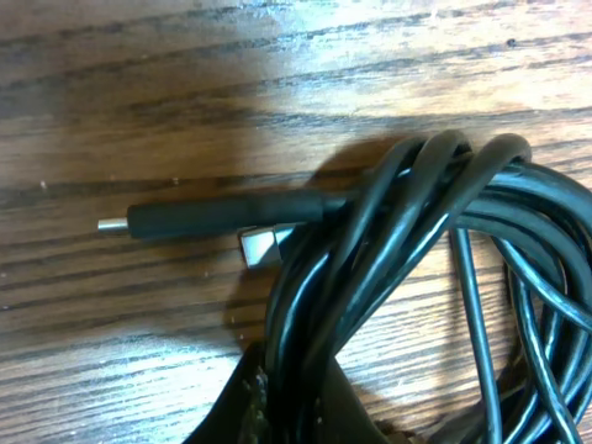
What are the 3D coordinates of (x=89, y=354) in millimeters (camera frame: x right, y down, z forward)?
(-46, 30, 89)

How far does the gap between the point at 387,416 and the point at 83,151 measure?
10.8cm

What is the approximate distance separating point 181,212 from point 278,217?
0.062 feet

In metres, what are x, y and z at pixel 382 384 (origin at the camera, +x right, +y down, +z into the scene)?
(0.025, 0.047, 0.115)

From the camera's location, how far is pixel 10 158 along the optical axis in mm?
72

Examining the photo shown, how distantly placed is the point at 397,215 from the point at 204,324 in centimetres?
5.1

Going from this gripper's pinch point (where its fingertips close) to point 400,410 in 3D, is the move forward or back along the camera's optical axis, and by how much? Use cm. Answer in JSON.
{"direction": "forward", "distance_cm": 2.5}

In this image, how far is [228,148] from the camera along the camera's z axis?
0.081 m

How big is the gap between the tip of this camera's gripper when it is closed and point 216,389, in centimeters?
2.2

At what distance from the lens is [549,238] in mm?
88

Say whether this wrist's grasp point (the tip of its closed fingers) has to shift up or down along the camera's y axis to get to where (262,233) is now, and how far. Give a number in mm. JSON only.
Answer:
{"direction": "up", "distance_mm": 31}

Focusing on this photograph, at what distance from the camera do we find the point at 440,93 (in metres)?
0.088

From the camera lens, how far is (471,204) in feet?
0.267

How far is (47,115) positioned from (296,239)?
0.052 metres

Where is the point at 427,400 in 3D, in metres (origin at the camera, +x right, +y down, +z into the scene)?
(0.040, 0.054, 0.122)

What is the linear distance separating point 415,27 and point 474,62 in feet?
0.054

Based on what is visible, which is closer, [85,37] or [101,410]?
[85,37]

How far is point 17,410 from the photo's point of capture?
9.0 cm

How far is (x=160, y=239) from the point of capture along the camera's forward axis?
0.084 metres

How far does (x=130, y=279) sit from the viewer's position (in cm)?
8.6

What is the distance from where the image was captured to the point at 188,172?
81 mm

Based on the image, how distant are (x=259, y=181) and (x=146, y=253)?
0.093ft

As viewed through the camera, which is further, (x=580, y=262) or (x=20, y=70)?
(x=580, y=262)

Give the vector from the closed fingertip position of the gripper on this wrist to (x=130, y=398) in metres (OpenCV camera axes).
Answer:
(-0.039, 0.009, 0.001)

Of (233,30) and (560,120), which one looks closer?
(233,30)
